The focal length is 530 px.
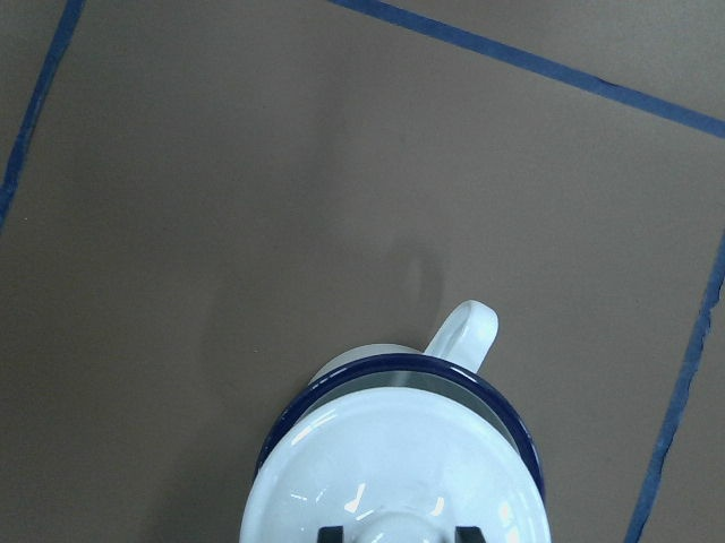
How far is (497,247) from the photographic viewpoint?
0.299 meters

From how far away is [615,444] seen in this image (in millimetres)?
298

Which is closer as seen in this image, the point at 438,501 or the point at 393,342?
the point at 438,501

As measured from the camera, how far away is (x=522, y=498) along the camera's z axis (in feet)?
0.576

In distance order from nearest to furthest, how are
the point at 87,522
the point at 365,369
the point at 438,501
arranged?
1. the point at 438,501
2. the point at 365,369
3. the point at 87,522

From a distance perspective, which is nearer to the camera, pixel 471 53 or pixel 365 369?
pixel 365 369

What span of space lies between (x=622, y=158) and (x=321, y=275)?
18.5cm

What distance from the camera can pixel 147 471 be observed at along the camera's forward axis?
29.0cm

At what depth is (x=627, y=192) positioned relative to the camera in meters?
0.301

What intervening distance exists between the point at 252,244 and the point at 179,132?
0.245 ft

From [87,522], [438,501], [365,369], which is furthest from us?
[87,522]

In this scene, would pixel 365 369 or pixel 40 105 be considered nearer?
pixel 365 369

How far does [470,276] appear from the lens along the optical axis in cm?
29.8

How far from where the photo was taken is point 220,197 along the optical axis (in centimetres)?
29.5

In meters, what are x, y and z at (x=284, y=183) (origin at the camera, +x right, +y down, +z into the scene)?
(-0.044, -0.051, 0.296)

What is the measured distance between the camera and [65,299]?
29.1cm

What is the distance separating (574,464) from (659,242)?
0.135 m

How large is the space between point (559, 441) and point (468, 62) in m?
0.222

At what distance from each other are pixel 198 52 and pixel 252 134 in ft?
0.181

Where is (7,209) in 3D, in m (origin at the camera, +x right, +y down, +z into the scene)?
(-0.197, -0.036, 0.291)

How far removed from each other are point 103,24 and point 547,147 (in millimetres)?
261

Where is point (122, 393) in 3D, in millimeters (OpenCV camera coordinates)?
(-133, 66, 291)

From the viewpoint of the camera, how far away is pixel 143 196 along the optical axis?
0.962ft
